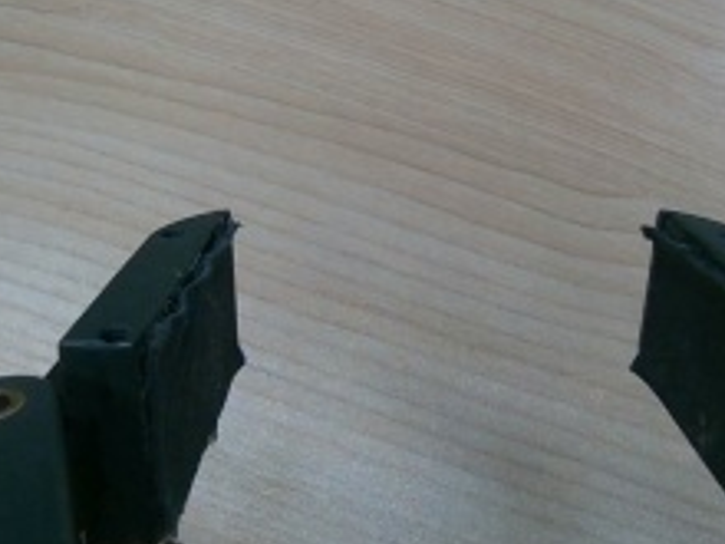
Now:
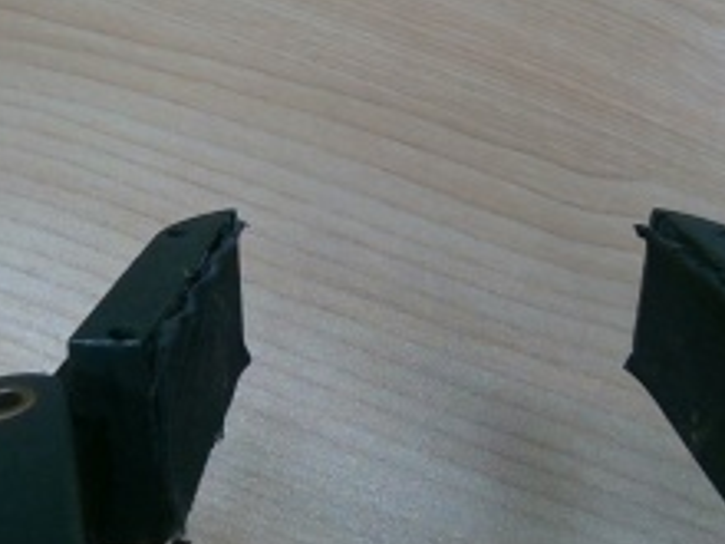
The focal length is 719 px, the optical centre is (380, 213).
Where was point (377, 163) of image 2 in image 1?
[386, 185]
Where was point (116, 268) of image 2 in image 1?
hidden
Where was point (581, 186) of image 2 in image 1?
[582, 204]
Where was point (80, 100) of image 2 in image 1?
[102, 131]
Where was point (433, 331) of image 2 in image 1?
[443, 344]
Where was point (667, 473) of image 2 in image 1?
[671, 476]
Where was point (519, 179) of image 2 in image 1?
[522, 199]
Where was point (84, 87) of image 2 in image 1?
[105, 118]
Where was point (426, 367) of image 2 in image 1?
[438, 379]
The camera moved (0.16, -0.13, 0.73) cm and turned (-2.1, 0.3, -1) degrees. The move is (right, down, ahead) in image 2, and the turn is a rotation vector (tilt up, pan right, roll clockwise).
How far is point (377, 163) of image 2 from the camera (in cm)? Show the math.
Match in image 1: (386, 185)
Lens distortion: small
Without the rotation = (386, 185) rotated by (2.1, -0.3, 1) degrees = (383, 159)
Parallax in x = 383 − 377 = 6 px, too small to triangulate
Estimated depth ≈ 16.3 cm
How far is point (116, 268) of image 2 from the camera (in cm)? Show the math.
Match in image 1: hidden, so can't triangulate
Estimated depth ≈ 14.4 cm
